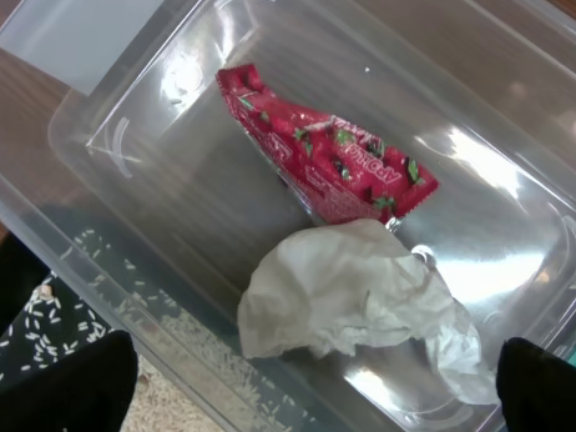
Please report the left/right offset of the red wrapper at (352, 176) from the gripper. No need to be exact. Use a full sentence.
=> Seen from the wrist camera, the red wrapper at (352, 176) is offset from the fingertips by 0.02 meters to the right.
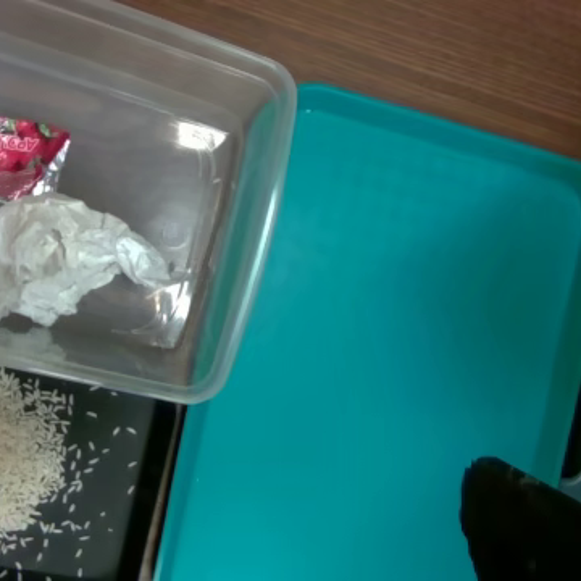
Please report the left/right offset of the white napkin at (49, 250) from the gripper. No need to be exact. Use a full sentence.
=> Seen from the wrist camera, the white napkin at (49, 250) is offset from the fingertips by 0.10 meters to the left.
